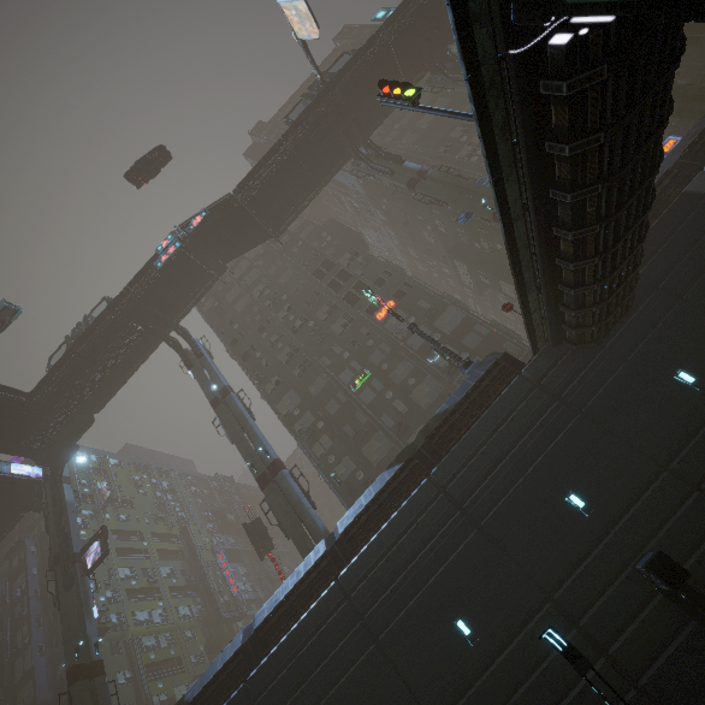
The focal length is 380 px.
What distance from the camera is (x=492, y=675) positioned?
12.5 metres

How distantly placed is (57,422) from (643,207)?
43.5 metres

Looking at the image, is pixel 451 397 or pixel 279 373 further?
pixel 279 373

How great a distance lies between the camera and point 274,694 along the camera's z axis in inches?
612

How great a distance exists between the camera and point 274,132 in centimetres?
6061

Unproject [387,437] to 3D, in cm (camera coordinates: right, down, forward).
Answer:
(289, 685, 3074)

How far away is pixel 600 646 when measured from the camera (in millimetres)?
11646

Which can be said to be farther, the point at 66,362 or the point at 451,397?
the point at 66,362

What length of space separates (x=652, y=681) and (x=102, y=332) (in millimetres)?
40110

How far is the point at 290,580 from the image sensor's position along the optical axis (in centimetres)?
1831

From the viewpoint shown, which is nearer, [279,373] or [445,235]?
[279,373]

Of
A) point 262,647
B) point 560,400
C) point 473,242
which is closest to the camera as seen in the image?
point 560,400

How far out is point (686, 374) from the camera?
45.1ft

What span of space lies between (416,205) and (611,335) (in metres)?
28.5

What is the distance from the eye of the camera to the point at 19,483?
35912mm

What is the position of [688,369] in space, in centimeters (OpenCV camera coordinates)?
(1239, 65, 1388)

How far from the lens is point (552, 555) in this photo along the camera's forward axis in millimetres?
13369

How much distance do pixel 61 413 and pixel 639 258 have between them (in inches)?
1683

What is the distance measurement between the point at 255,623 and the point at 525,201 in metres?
20.7

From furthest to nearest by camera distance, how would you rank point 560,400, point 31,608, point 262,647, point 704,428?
1. point 31,608
2. point 262,647
3. point 560,400
4. point 704,428

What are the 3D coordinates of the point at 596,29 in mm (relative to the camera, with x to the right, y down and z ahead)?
(4127, -5454, 6576)

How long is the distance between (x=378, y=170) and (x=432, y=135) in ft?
55.3

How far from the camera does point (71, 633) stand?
87.6 ft
